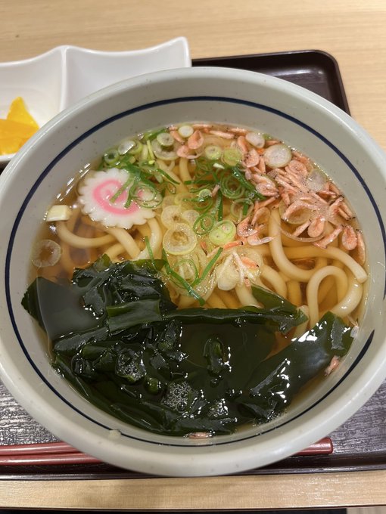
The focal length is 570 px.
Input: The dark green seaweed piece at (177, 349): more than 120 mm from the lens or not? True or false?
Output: True
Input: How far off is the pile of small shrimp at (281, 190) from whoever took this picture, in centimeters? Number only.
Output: 29.0
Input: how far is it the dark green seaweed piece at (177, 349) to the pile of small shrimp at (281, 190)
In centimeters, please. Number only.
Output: 10.2
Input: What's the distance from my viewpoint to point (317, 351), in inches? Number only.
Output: 9.5
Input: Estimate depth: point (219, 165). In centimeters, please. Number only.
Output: 29.7
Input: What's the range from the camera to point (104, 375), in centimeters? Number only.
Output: 23.6
